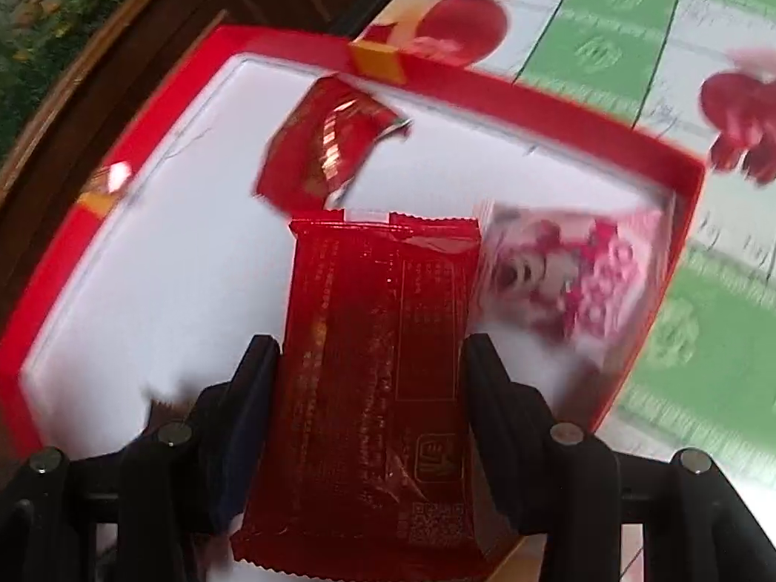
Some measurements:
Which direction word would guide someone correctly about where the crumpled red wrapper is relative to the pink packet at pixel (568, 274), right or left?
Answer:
Left.
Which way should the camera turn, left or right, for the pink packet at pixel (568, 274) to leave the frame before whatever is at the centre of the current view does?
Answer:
Left.
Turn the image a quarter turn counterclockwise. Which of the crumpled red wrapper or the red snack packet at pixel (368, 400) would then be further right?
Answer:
The red snack packet.
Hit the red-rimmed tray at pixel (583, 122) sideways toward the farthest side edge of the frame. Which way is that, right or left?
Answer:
Left.
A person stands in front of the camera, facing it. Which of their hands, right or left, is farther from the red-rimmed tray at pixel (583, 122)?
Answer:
Right.
